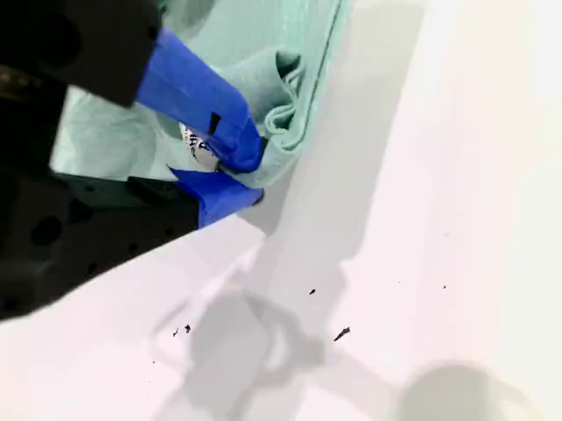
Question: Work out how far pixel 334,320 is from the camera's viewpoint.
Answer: 15.3 centimeters.

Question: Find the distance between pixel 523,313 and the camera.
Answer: 12.0 centimeters.

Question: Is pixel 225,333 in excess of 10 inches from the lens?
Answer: No.

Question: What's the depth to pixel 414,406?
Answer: 13.3 centimeters.

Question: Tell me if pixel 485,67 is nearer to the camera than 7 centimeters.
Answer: No.

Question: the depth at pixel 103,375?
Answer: 21.6 centimeters.

